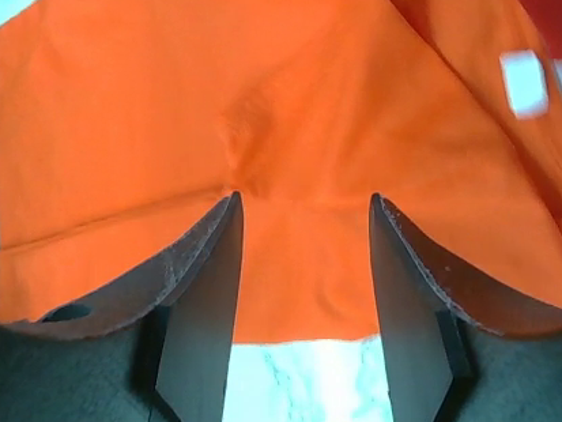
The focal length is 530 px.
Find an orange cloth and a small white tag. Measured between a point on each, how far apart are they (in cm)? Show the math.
Orange cloth: pixel (285, 40), depth: about 33.1 cm
Small white tag: pixel (524, 79), depth: about 24.1 cm
Difference across the image: about 11.8 cm
Depth difference = 33.1 - 24.1 = 9.0 cm
Total distance = sqrt(difference across the image^2 + depth difference^2) = sqrt(11.8^2 + 9.0^2) = 14.8 cm
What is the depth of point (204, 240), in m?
0.111
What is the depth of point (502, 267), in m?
0.235
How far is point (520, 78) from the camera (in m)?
0.242
